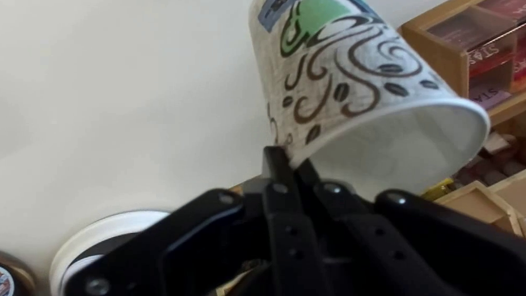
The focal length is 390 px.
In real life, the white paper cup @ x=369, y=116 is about 12.7 cm long.
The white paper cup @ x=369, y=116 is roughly 6.5 cm across.
